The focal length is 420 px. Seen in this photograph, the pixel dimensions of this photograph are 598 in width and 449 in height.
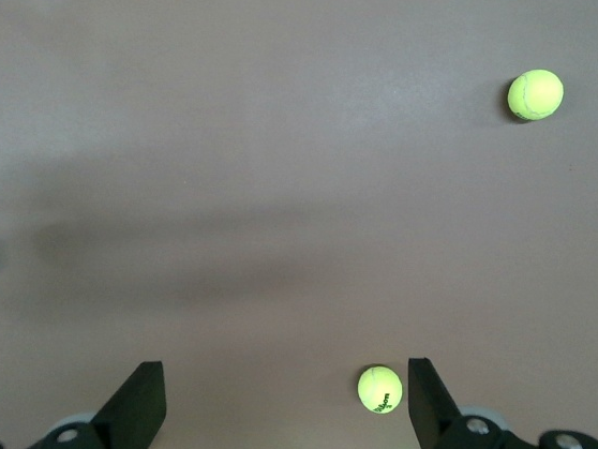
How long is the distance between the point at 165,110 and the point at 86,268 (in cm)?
29.1

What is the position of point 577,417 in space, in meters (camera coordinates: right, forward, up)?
(0.462, 0.673, -0.321)

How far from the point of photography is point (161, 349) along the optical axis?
709 mm

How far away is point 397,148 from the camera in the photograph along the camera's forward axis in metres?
0.613

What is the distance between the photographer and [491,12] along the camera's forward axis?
565 millimetres

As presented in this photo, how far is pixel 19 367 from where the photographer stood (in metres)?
0.737

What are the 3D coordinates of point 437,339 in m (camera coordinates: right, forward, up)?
(0.225, 0.666, -0.186)

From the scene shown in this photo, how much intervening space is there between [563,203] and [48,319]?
33.52 inches

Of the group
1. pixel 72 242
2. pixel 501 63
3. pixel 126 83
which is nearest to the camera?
pixel 501 63

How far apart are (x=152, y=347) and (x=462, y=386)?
521 millimetres

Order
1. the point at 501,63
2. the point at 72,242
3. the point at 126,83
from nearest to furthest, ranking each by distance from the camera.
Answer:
the point at 501,63
the point at 126,83
the point at 72,242

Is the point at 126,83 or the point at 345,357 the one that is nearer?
the point at 126,83

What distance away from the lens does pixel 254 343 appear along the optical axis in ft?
2.274

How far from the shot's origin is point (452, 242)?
0.634 metres

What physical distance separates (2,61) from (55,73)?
0.267 feet

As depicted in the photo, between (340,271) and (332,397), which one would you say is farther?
(332,397)

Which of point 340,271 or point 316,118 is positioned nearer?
point 316,118

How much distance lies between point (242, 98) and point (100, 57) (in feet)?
0.732

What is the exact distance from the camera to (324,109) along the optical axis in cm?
61.0

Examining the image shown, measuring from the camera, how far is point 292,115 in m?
0.616

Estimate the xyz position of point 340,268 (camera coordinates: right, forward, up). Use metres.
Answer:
(0.066, 0.656, -0.069)

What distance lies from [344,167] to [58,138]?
44.7 cm

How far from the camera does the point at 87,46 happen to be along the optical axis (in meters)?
0.620
